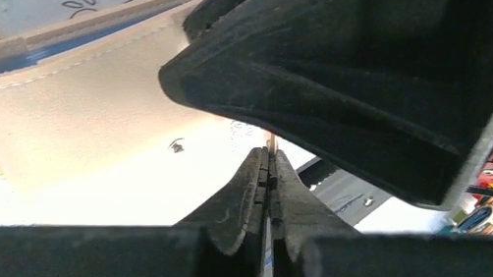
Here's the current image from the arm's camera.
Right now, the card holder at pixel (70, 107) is 6.5 cm from the gripper tips.
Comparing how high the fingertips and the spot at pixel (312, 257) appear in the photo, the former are higher.
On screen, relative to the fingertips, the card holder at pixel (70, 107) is higher.
